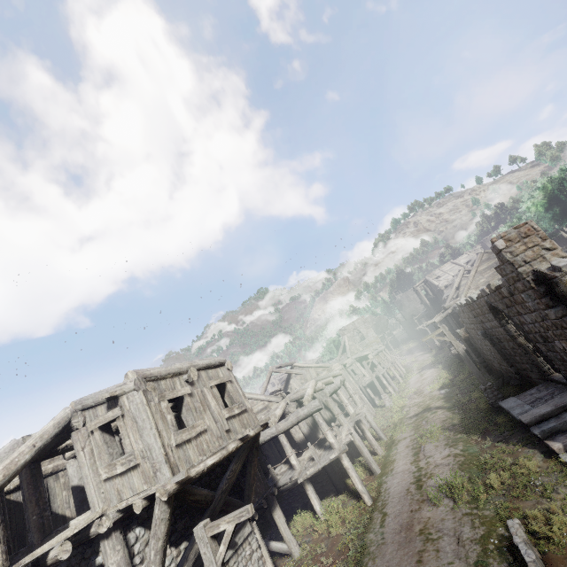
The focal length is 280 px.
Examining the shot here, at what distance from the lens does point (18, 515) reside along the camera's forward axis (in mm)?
11039

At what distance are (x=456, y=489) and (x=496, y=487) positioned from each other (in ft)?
4.04

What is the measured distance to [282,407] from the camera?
16.9 metres

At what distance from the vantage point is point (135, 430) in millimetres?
7430

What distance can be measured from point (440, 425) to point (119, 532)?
52.2 ft

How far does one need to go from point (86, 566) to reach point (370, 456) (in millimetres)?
12811

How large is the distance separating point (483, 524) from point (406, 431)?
10379 mm

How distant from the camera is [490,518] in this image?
8.45 metres

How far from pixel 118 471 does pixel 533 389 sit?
16877mm

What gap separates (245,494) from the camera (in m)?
10.7

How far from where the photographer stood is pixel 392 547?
9391 mm

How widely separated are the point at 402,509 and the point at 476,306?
10.4m

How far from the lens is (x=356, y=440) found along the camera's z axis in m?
15.6

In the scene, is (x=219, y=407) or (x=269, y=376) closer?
(x=219, y=407)

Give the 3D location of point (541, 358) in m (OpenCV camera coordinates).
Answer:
(11.87, 3.44, 13.03)

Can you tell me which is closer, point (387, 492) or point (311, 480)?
point (387, 492)

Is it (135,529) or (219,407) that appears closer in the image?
(135,529)

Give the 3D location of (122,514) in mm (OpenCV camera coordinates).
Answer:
(-4145, 5950, 7309)

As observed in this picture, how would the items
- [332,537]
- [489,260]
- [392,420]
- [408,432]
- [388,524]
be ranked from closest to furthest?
[388,524]
[332,537]
[408,432]
[392,420]
[489,260]

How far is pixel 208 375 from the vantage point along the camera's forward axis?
10539mm

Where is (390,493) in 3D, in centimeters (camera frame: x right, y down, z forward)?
(460, 907, 1222)

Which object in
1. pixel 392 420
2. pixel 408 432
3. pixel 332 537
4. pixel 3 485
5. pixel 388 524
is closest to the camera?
pixel 3 485

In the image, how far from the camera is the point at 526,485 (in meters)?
9.02
